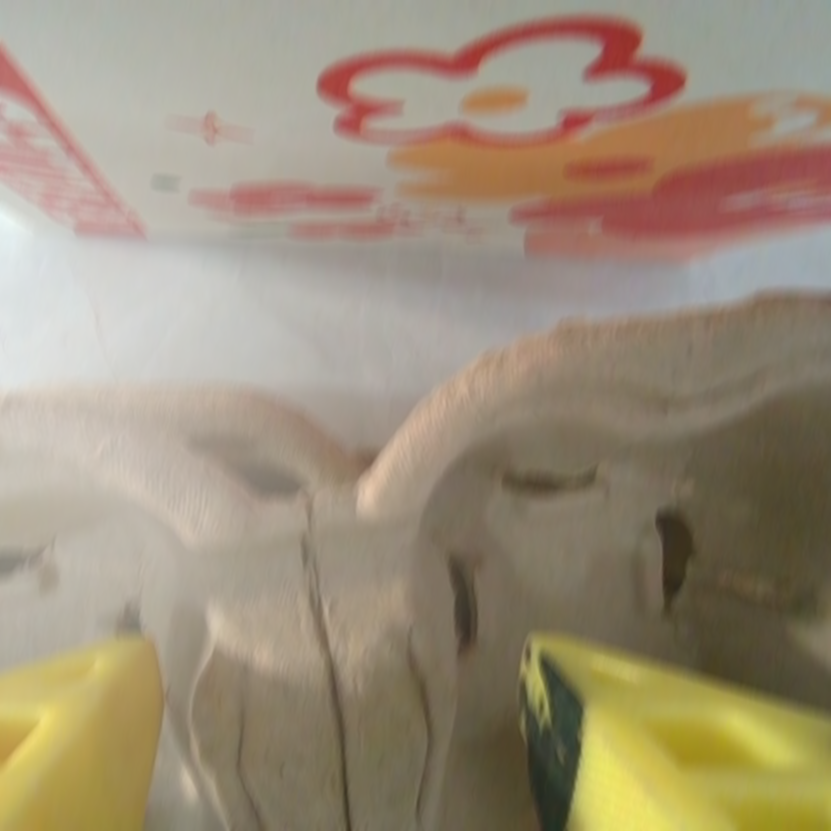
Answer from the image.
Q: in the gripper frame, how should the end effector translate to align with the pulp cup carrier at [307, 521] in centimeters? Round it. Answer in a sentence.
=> The in-plane displacement between the gripper axis and the pulp cup carrier at [307, 521] amounts to 0 centimetres left and 2 centimetres up.
